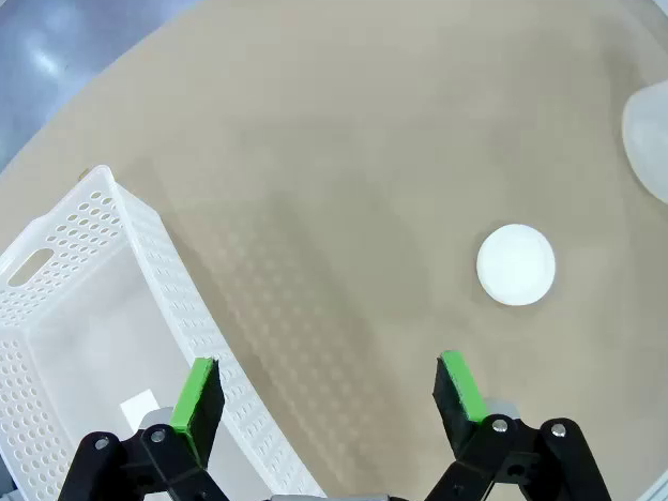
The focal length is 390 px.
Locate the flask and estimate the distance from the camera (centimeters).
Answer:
[655,138], 24.5 centimeters

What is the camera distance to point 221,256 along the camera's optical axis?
26.1 cm

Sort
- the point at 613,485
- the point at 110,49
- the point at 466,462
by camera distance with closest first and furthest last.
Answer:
the point at 466,462, the point at 613,485, the point at 110,49

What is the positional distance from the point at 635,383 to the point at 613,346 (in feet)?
0.136

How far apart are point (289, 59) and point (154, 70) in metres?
0.123

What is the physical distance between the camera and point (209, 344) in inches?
8.90

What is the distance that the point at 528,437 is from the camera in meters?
0.089

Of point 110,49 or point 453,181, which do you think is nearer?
point 453,181

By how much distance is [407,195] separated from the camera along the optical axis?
257 mm

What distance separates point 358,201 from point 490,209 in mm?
92

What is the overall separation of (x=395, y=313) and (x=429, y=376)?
48 millimetres

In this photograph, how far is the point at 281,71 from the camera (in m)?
0.279

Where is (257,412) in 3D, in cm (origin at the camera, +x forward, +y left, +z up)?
(23.1, 4.9, -10.4)

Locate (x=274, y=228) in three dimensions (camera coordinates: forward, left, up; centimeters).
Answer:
(26.1, 4.0, 1.5)

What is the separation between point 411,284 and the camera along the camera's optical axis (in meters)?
0.248

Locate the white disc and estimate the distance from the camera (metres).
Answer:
[517,263], 0.236 metres

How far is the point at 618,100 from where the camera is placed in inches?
9.99

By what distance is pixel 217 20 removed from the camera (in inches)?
11.53

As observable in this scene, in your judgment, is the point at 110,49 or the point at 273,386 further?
the point at 110,49
